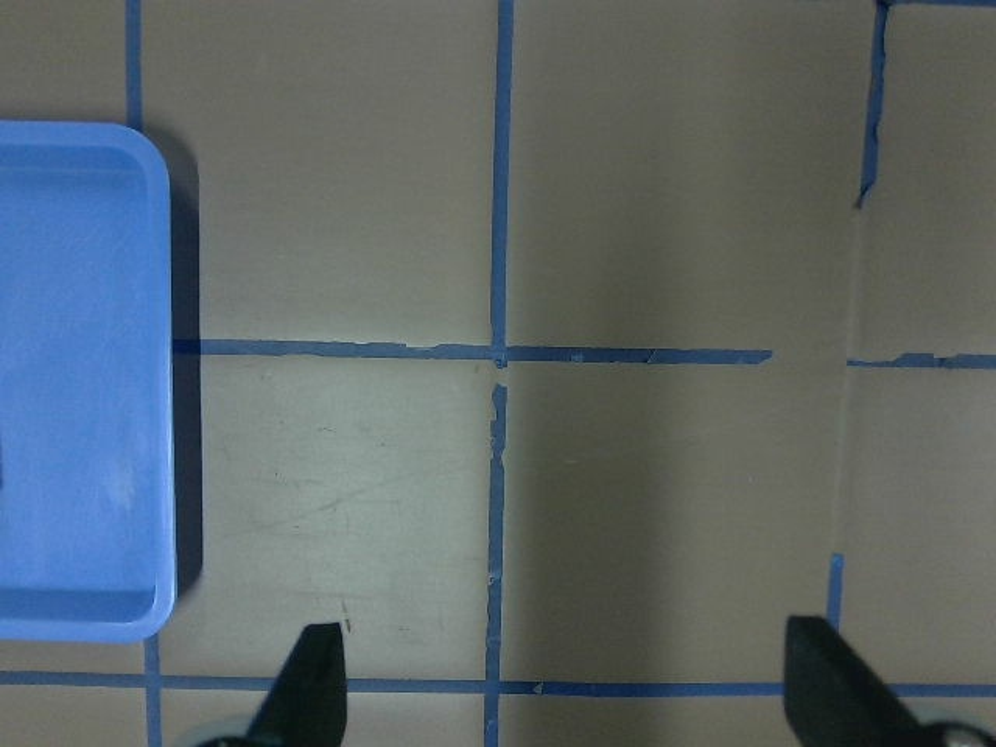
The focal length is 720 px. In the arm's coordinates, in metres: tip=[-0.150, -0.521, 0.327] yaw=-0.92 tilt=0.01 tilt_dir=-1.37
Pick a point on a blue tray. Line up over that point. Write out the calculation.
Blue tray: pixel (80, 389)
Spot straight below the gripper: (517, 407)
Offset right in the image ≈ -0.293 m
Offset up in the image ≈ 0.016 m
Image right, in the arm's axes = (cos(yaw), sin(yaw)) = (cos(-0.92), sin(-0.92)) = (0.606, -0.796)
Image up, in the arm's axes = (-sin(yaw), cos(yaw)) = (0.796, 0.606)
Move = offset right * image right + offset up * image up = -0.293 * (0.606, -0.796) + 0.016 * (0.796, 0.606) = (-0.165, 0.243) m
Goal = tip + move = (-0.150, -0.521) + (-0.165, 0.243) = (-0.315, -0.278) m
Length of the move = sqrt((-0.165)^2 + 0.243^2) = 0.294 m
Already lined up (within 0.02 m)? 0.294 >= 0.02, so no
